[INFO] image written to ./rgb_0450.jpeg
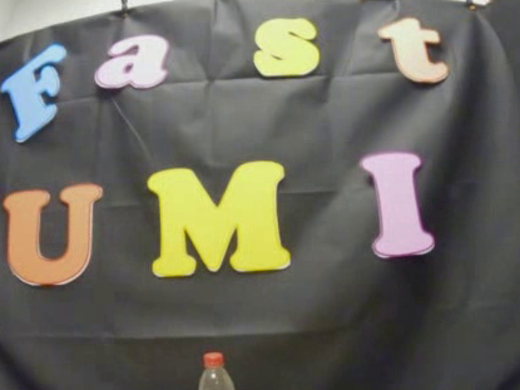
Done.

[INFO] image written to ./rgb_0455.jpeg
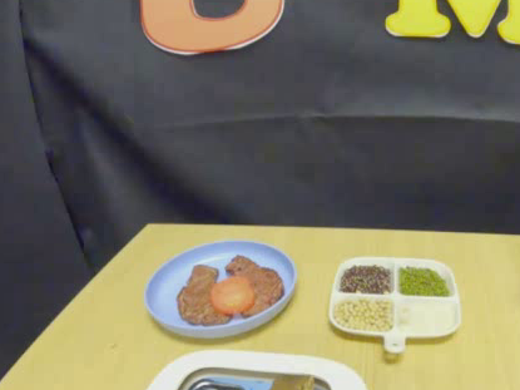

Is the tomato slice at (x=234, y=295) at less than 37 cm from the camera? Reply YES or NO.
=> NO
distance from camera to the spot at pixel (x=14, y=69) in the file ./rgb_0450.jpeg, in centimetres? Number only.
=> 120.0
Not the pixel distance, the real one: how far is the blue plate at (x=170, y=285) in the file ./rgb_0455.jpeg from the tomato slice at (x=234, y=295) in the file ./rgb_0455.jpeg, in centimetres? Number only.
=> 10.7
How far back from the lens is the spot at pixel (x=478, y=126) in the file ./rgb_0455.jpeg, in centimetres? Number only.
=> 67.8
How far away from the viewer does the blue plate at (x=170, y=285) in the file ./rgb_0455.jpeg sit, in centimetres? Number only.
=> 54.7
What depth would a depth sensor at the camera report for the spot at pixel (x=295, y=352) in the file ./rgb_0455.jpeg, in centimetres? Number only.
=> 40.8
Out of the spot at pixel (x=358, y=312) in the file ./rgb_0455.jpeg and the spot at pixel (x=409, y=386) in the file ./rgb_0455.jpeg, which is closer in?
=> spot at pixel (x=409, y=386) in the file ./rgb_0455.jpeg
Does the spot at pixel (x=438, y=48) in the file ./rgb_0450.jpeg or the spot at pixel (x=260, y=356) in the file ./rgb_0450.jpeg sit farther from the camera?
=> spot at pixel (x=438, y=48) in the file ./rgb_0450.jpeg
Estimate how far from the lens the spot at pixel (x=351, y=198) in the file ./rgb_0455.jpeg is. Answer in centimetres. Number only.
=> 78.3
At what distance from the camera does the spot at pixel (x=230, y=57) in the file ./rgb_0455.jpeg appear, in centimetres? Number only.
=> 73.1
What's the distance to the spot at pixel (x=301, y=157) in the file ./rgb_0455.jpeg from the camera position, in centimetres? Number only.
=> 77.4
